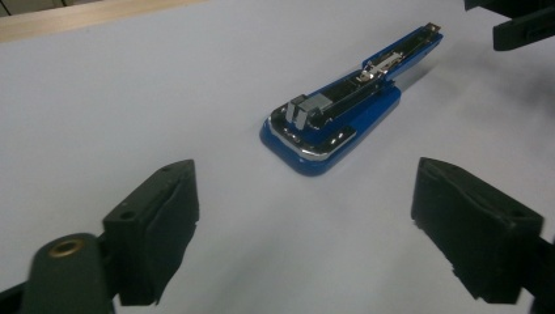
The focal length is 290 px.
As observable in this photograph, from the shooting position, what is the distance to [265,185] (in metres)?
0.18

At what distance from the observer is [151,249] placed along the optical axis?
0.07m

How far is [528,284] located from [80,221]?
0.619 feet

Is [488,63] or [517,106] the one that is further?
[488,63]

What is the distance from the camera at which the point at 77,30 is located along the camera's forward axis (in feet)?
0.89

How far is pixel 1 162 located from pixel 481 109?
0.38 m

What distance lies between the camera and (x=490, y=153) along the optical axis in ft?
0.75

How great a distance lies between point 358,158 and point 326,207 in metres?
0.05

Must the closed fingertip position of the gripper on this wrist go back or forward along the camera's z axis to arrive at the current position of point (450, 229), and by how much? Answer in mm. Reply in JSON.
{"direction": "back", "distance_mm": 34}

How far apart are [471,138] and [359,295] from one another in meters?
0.18

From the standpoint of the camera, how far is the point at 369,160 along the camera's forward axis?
8.24 inches

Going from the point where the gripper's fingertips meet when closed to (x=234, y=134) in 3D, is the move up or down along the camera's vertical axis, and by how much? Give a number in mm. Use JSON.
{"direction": "up", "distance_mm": 25}

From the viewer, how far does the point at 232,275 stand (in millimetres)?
146

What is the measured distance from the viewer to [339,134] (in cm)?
20.0

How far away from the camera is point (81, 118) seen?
0.665 ft

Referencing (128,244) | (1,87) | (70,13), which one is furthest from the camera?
(70,13)

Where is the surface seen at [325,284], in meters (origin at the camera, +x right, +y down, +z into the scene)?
(0.025, 0.067, 0.149)

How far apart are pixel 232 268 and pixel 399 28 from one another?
1.179 feet

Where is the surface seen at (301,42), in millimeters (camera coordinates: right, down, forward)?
(26, -125, 310)

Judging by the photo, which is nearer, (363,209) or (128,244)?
(128,244)

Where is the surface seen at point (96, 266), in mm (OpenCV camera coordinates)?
(-36, 22, 56)

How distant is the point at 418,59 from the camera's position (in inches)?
10.41

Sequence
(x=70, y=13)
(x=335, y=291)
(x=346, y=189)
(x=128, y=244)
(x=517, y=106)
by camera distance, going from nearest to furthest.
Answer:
(x=128, y=244)
(x=335, y=291)
(x=346, y=189)
(x=517, y=106)
(x=70, y=13)

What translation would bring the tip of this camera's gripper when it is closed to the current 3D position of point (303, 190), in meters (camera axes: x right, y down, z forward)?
(0.007, 0.014, 0.072)

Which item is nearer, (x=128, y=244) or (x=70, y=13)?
(x=128, y=244)

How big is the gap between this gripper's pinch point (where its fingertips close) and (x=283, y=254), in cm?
6.4

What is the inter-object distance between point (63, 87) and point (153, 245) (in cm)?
21.9
